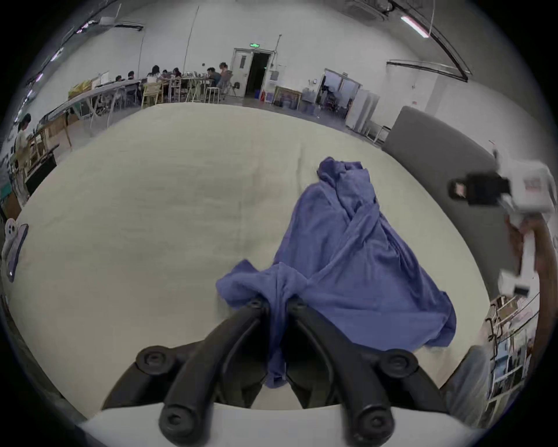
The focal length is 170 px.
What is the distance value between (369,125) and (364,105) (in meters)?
1.03

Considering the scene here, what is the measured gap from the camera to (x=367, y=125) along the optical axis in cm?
525.1

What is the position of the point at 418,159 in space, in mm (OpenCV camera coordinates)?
(1031, -484, 875)

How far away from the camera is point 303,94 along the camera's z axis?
4.91 metres

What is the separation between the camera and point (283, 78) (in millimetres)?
4705

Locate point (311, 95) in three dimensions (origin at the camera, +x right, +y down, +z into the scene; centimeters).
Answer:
(124.1, -488.8, 492.7)

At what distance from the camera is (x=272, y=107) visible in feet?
15.02

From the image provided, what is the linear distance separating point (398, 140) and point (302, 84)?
610.9 centimetres

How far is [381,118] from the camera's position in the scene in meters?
5.72

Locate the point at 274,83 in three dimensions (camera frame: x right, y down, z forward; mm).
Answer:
(-176, -5262, 4734)

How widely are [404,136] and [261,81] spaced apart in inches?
263.33

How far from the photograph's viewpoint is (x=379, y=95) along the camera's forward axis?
16.182 feet

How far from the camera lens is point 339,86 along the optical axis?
5245 mm

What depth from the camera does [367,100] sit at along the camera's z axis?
448.4 cm

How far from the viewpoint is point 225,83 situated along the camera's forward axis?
139.31 inches
